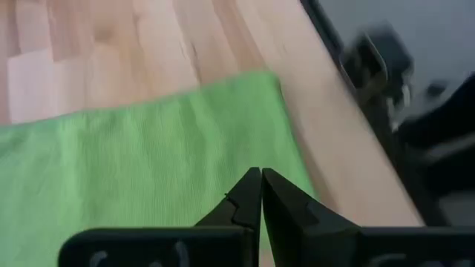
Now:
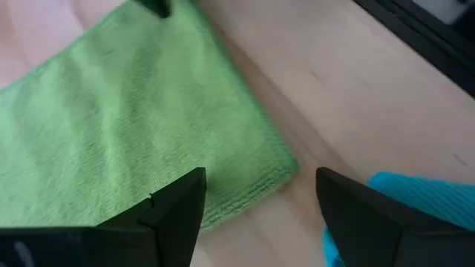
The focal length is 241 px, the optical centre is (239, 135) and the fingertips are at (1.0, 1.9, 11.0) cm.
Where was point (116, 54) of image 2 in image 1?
[224, 116]
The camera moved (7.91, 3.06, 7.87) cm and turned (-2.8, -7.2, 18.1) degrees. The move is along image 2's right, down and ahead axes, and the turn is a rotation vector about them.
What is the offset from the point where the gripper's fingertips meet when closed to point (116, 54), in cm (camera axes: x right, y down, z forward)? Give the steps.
Match in image 1: (224, 116)
Lens distortion: small
With the camera's turn undone = (224, 116) rotated by (2.8, 7.2, -18.1) degrees = (247, 105)
Shift in x = 247 - 116 = 131 px
Pixels from centre = 247 - 239 = 8 px
Depth = (focal length * move right - pixels from centre * move ahead) / shift = (241 * 7.91 - 8 * 7.87) / 131 = (1906.31 - 62.96) / 131 = 1843.35 / 131 = 14.1 cm
Right of the camera = (x - centre x) * depth / focal length = (116 - 239) * 14.1 / 241 = -7.2 cm
Down from the camera = (y - centre y) * depth / focal length = (54 - 135) * 14.1 / 241 = -4.7 cm
Offset = (right, down, depth) - fingertips = (-7.2, -4.7, 14.1) - (1.0, 1.9, 11.0) = (-8.2, -6.6, 3.1) cm
Would closing now pinch that exact spot? no
